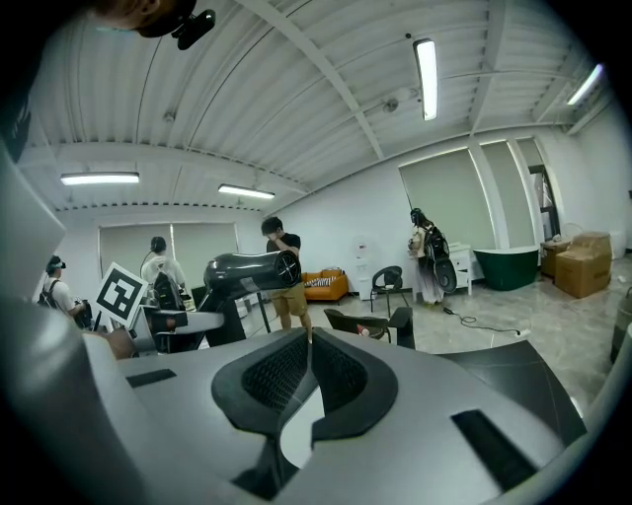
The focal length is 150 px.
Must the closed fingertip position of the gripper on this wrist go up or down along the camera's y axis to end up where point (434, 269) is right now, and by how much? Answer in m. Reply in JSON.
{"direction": "down", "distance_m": 0.169}

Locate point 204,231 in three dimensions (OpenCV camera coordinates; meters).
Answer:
(-2.667, -0.538, 3.181)

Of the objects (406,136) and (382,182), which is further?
(382,182)

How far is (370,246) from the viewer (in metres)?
2.86

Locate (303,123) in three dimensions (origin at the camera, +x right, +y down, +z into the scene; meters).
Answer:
(-0.131, -1.672, 1.574)

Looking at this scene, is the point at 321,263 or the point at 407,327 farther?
the point at 321,263

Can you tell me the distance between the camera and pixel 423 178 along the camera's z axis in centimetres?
222.7

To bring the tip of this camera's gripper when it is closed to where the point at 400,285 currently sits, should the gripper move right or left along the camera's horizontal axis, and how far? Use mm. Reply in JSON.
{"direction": "right", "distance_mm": 1242}

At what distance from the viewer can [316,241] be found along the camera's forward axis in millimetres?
3529

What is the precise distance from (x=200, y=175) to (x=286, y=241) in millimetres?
2111

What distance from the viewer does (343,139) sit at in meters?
1.99

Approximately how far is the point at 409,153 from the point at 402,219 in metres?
1.31

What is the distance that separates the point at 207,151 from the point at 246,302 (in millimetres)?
3106

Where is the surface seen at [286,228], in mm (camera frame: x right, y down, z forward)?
(-736, -679, 4009)

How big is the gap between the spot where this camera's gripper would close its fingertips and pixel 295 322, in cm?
263.7

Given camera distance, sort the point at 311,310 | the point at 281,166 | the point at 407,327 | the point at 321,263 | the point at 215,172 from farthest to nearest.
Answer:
1. the point at 321,263
2. the point at 311,310
3. the point at 281,166
4. the point at 215,172
5. the point at 407,327

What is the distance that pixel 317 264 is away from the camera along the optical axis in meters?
3.59

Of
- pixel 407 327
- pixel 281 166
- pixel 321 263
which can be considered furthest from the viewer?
pixel 321 263

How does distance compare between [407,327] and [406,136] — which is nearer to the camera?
[407,327]

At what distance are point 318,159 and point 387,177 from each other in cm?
136.6

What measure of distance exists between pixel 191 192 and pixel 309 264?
3.07 metres

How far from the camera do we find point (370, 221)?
282.2 cm

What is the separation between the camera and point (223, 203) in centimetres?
328.3

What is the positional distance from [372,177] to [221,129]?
266.6cm

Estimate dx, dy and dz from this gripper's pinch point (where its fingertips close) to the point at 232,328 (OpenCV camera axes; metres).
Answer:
(-0.733, 0.638, 1.076)

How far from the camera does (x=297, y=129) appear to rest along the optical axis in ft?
5.46

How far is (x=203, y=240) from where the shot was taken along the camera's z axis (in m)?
3.15
